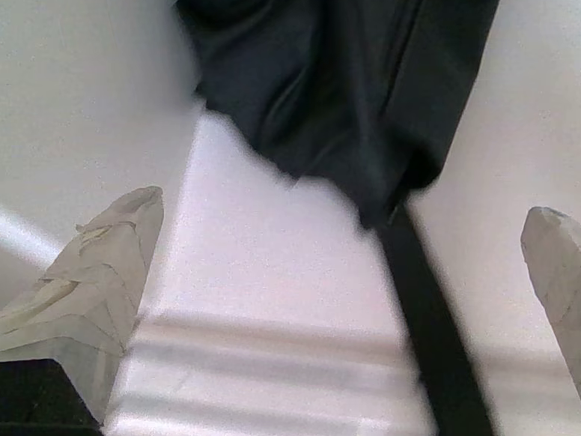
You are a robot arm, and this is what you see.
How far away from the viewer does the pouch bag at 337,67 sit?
375 mm.
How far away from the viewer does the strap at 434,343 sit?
400 mm.
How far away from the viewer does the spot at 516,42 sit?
502 mm.
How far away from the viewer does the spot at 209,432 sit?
392 mm.
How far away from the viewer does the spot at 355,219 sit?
448 mm.
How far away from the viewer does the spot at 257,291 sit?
433 mm.
